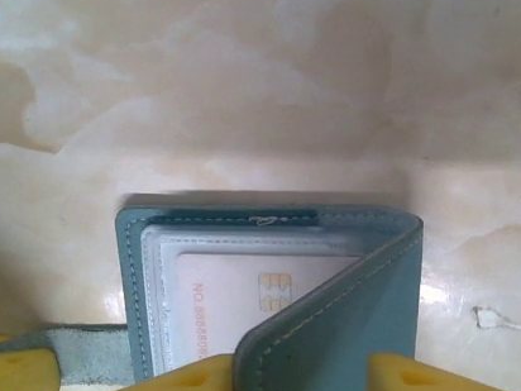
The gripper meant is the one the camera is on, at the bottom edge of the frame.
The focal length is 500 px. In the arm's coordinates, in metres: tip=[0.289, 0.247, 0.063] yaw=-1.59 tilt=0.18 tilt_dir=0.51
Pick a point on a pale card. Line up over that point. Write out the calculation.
Pale card: at (229, 301)
Where the gripper would land: (305, 377)
Gap right in the picture ≈ -0.026 m
Gap up in the picture ≈ -0.011 m, after correcting for the viewing angle (in raw pixels, the point is above the landing spot)
Picture right, in the arm's axes = (cos(yaw), sin(yaw)) = (cos(-1.59), sin(-1.59)) = (-0.019, -1.000)
Picture up, in the arm's axes = (-sin(yaw), cos(yaw)) = (1.000, -0.019)
Move = gap right × picture right + gap up × picture up = -0.026 × (-0.019, -1.000) + (-0.011) × (1.000, -0.019) = (-0.011, 0.026) m
New position = tip + move = (0.289, 0.247) + (-0.011, 0.026) = (0.278, 0.273) m
Distance to move = √((-0.011)² + 0.026²) = 0.028 m
Lined up to begin with (within 0.02 m)? 0.028 ≥ 0.02, so no
